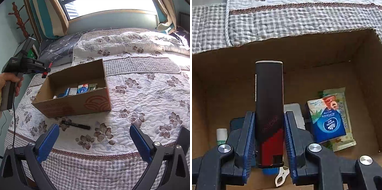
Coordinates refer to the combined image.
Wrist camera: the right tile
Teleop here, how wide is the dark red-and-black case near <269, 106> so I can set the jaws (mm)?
19 mm
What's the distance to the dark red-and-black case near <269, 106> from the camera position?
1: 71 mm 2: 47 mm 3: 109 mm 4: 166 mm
3
